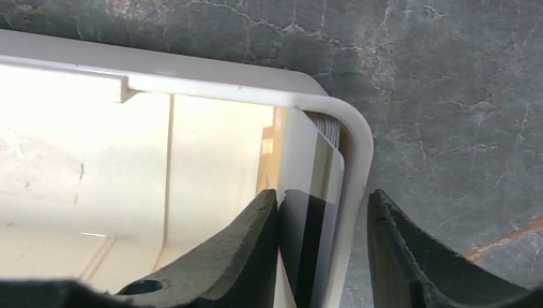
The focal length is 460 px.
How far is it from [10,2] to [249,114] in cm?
9.8

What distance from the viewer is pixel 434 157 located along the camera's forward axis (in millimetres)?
196

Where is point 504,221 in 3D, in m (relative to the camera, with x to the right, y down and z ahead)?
(0.109, 0.032, 0.205)

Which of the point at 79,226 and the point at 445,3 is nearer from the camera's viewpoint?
the point at 445,3

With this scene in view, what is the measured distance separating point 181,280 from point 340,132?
6.4 centimetres

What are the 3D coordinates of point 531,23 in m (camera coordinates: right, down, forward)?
(0.105, -0.053, 0.175)

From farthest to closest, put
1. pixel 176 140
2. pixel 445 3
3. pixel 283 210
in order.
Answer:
pixel 176 140, pixel 445 3, pixel 283 210

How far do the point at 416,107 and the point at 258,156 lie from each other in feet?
0.226

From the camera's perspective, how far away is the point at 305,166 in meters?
0.131

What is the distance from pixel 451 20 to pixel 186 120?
11.3 centimetres

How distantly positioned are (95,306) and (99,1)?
0.166 meters

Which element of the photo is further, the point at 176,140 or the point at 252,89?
the point at 176,140

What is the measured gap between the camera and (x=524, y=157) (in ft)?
0.635

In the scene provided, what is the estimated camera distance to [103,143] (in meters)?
0.197

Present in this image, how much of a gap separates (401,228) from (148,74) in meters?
0.080

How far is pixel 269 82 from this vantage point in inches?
5.75

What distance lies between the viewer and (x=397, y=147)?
19.6 cm

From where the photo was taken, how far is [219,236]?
106 mm

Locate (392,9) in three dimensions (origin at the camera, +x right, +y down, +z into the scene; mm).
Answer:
(48, -57, 177)

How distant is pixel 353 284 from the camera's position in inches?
8.65

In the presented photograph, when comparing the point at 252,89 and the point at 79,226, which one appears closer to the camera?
the point at 252,89

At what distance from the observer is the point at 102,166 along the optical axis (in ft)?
0.656

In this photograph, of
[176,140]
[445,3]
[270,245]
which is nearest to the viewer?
[270,245]
